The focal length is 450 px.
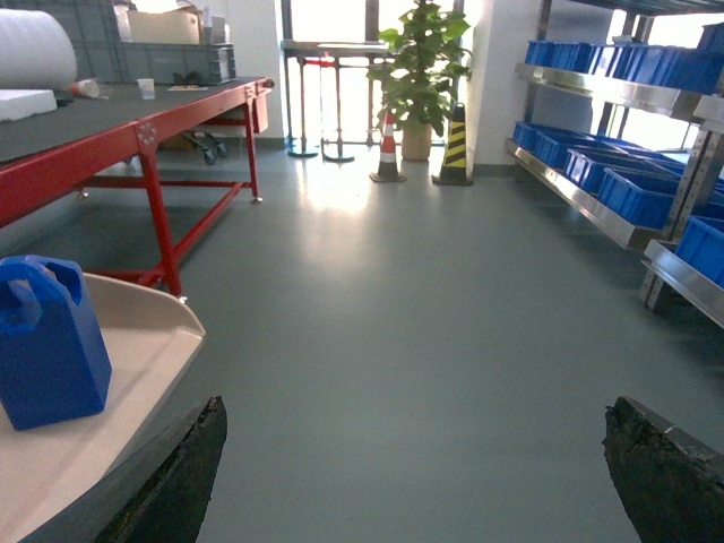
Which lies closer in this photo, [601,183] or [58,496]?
[58,496]

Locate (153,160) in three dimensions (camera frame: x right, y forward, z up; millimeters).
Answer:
(-811, 1662, 447)

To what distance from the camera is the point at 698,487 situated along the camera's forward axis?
0.233 feet

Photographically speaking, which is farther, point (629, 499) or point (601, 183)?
point (601, 183)

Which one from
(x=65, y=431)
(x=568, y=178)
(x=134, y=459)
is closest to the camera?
(x=134, y=459)

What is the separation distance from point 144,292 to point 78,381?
0.334ft

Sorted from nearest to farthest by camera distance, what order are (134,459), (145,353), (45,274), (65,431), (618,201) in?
1. (134,459)
2. (45,274)
3. (65,431)
4. (145,353)
5. (618,201)

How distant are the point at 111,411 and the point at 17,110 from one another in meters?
1.75

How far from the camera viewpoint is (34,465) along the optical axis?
0.27m

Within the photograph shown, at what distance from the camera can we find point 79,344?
23.5cm

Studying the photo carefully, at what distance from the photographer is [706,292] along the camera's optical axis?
1558mm

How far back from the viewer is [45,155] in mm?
1120

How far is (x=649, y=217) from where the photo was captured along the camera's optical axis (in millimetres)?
2010

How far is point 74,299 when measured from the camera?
0.24 m

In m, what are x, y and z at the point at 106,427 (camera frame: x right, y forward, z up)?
(-0.149, 0.250, -0.083)

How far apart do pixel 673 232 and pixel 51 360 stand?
7.385 feet

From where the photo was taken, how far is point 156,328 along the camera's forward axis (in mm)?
330

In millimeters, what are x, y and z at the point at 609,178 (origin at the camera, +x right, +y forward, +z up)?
(1193, 2243, 512)

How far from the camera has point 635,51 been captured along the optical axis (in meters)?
2.01

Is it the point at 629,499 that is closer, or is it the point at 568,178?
the point at 629,499

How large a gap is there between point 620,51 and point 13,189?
247.4cm

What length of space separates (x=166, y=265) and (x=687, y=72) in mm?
2223
